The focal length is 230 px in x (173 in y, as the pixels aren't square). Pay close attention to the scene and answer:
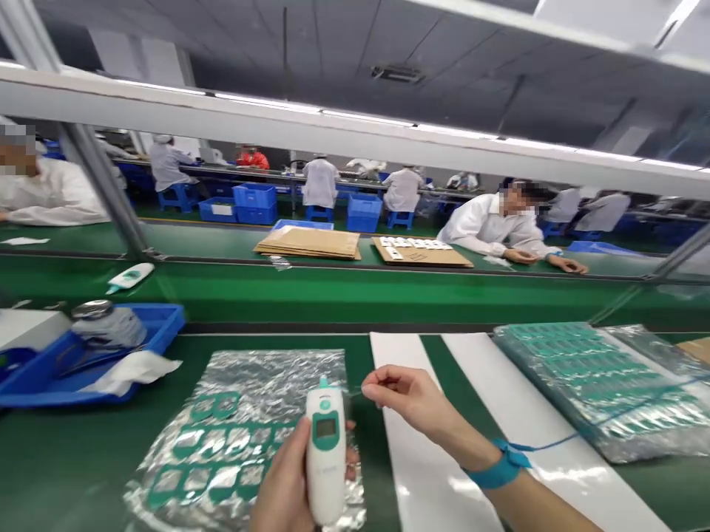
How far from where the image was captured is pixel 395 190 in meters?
3.339

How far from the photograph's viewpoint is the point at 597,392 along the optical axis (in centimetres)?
37.1

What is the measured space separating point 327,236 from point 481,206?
2.774 ft

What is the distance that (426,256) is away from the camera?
94.2 centimetres

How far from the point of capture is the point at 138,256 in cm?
73.1

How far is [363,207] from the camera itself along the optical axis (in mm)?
3116

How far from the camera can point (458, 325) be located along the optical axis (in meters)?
0.557

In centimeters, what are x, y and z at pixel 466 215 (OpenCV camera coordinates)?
(60.2, -36.3, 122.3)

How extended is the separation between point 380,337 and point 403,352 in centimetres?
6.1

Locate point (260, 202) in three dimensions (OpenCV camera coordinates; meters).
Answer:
(-1.224, -1.103, 3.003)

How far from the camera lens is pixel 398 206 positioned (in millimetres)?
3145

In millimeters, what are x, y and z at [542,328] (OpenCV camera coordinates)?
(416, 184, 508)

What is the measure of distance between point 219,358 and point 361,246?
28.92 inches

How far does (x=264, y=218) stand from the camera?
10.472 ft

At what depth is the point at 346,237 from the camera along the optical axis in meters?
0.989

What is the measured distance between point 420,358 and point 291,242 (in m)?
0.672
